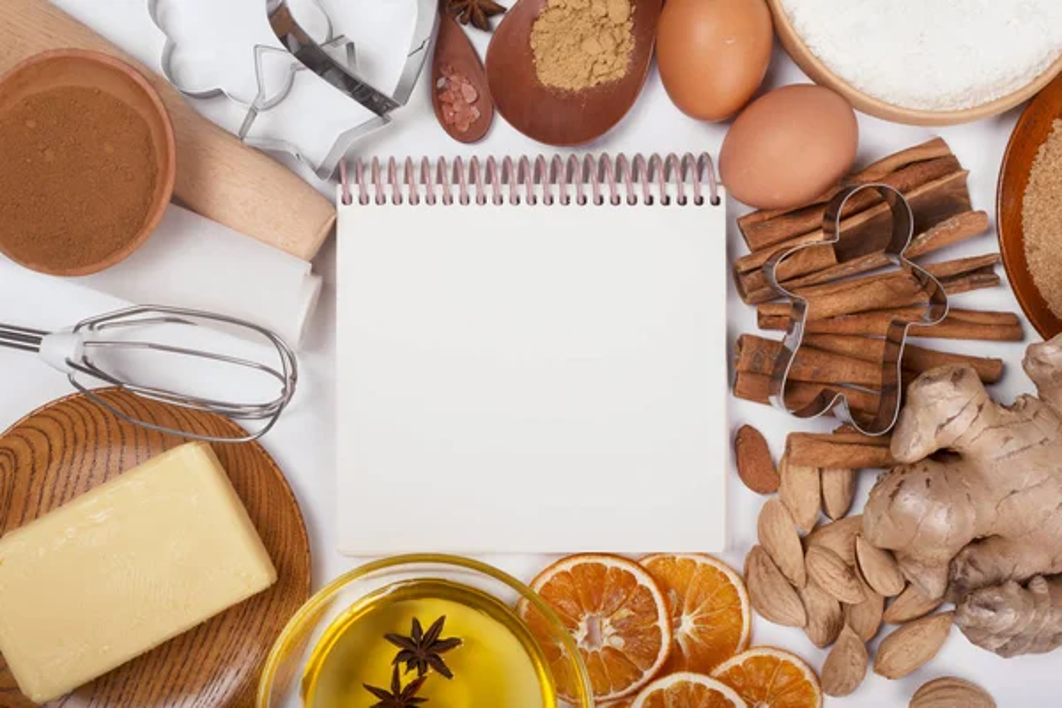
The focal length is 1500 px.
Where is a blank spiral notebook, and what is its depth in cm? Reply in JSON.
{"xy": [531, 358], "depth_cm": 61.5}
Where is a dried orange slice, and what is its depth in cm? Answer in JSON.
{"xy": [604, 622], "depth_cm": 61.3}
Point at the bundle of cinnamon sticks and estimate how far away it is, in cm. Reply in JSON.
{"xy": [868, 284], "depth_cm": 61.7}
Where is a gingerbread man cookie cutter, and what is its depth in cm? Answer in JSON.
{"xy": [889, 335], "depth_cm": 61.3}
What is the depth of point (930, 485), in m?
0.586
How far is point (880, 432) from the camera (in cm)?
60.7
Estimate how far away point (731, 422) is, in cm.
62.7
